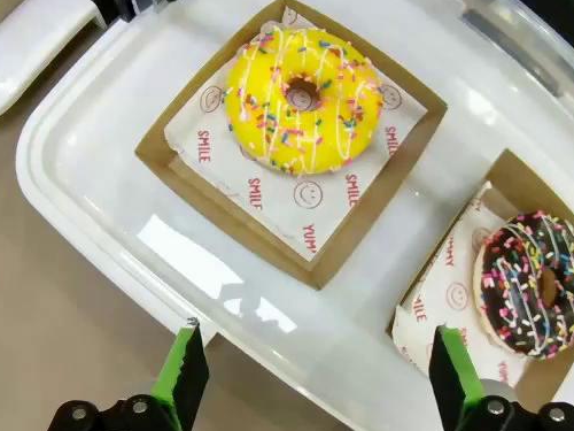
(1) Before the grasp: does the cardboard tray at (155, 153) fit within a 2.3 in grip aperture?
Solution: no
(2) Before the grasp: does the yellow donut at (318, 140) fit within a 6 in grip aperture?
Solution: yes
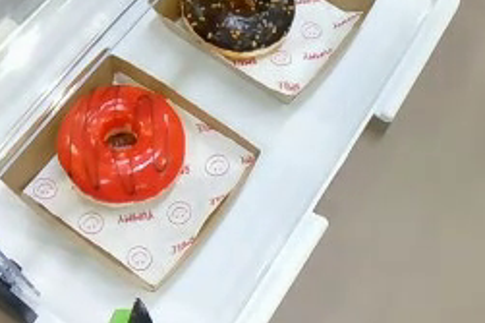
(3) Before the grasp: does the red glazed donut at (120, 138) fit within a 2 in grip aperture?
Solution: no
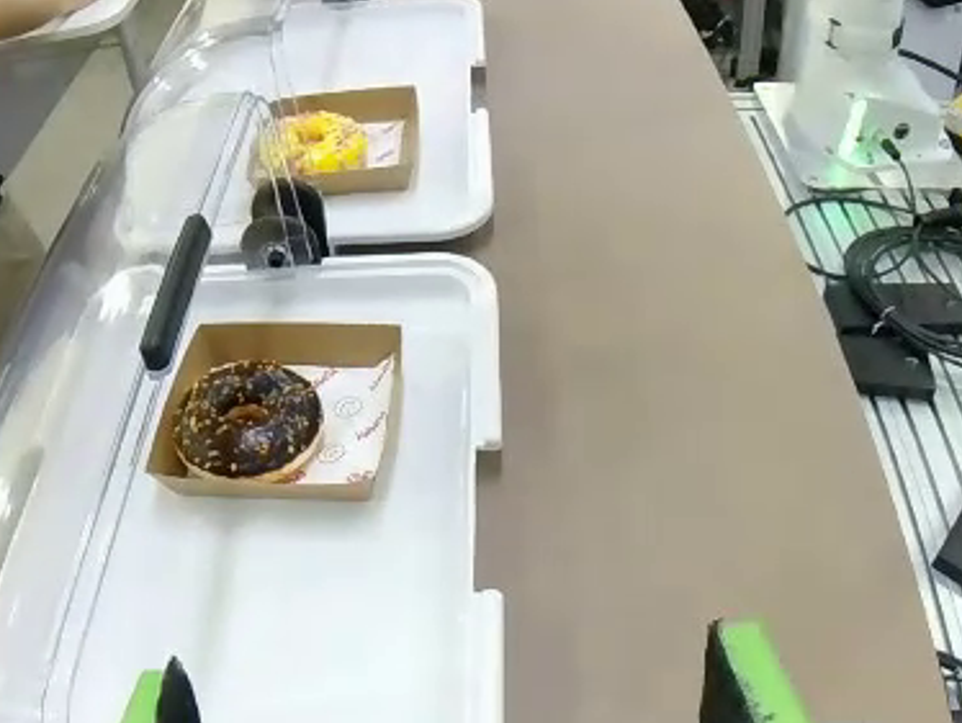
(4) Before the grasp: does the sprinkled chocolate donut at (250, 418) fit within a 2 in grip aperture?
Solution: no
